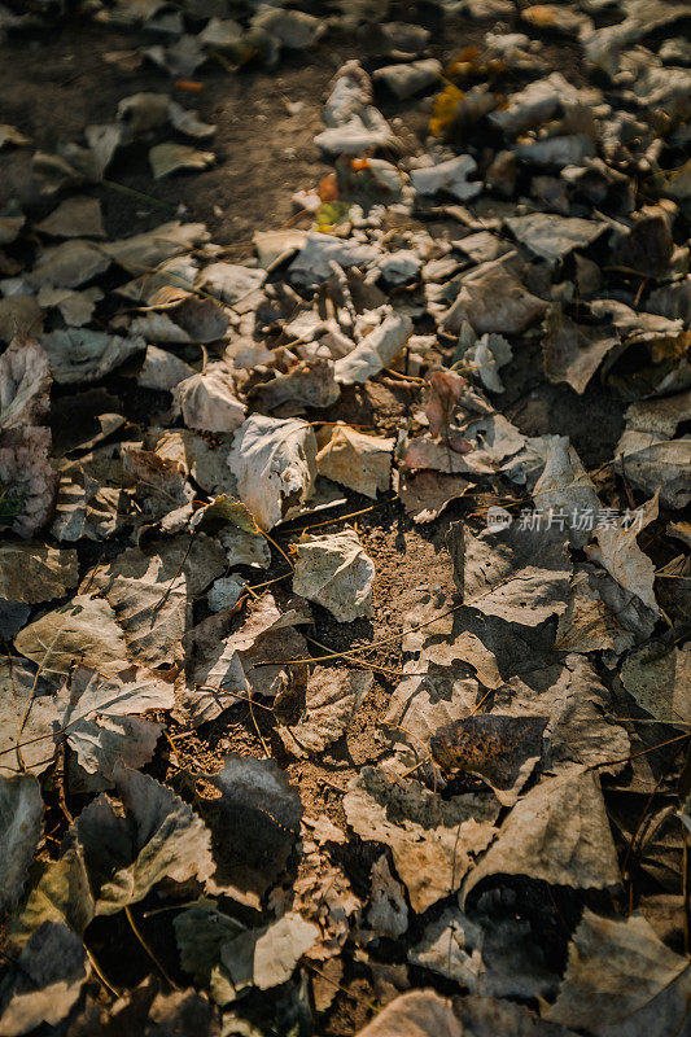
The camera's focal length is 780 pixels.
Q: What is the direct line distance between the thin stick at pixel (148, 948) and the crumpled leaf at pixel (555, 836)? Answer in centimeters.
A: 15.0 cm.
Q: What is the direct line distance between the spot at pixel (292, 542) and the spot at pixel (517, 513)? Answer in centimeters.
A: 11.0 cm.
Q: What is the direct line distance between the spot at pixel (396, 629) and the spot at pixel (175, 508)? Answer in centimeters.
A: 12.3 cm.
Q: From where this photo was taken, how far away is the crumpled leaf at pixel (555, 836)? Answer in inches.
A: 11.0 in.
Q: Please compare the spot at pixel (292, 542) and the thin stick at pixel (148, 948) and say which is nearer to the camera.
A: The thin stick at pixel (148, 948).
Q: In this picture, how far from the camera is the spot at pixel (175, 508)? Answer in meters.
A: 0.381 m.
